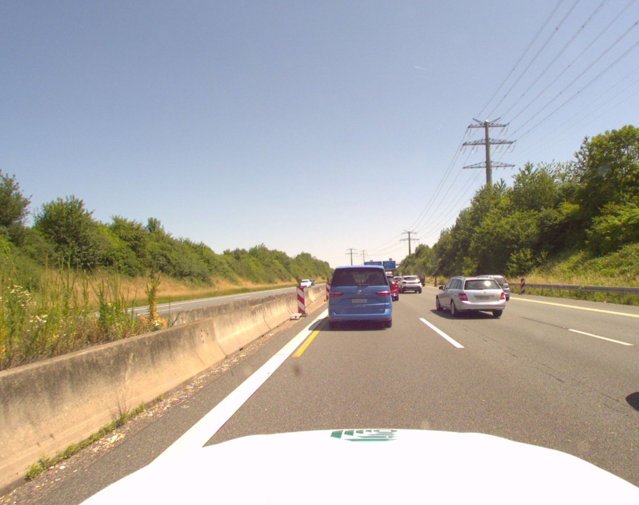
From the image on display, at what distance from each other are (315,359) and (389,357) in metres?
1.40

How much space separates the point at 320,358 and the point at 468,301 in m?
7.64

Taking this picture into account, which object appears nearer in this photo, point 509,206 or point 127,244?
point 509,206

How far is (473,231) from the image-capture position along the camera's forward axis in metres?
65.4

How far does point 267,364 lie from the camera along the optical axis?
7.29 meters

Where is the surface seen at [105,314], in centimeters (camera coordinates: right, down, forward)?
(-318, 94, 650)

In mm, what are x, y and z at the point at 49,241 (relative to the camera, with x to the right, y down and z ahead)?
(-24866, -849, 41062)

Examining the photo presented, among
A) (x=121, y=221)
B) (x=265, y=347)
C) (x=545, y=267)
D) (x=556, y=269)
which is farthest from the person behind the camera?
(x=121, y=221)

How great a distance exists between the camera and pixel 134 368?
5.10 m

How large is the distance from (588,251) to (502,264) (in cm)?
1142

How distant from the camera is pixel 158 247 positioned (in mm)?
61942

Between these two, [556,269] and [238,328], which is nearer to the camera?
[238,328]

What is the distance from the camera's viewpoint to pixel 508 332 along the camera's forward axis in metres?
9.94

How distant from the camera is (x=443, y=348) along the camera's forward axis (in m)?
8.19

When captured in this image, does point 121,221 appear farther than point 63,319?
Yes

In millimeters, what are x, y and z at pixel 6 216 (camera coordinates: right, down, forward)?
(-24812, -2745, 35804)

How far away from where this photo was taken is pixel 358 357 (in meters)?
7.61

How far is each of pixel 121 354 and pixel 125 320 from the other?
78cm

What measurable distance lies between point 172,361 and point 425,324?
26.8 ft

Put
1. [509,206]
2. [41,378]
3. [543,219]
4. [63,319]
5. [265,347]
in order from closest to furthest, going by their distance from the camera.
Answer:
[41,378], [63,319], [265,347], [543,219], [509,206]

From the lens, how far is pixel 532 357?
6.91 m

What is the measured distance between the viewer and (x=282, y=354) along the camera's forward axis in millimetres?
8074

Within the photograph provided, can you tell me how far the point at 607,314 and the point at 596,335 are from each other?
584 cm
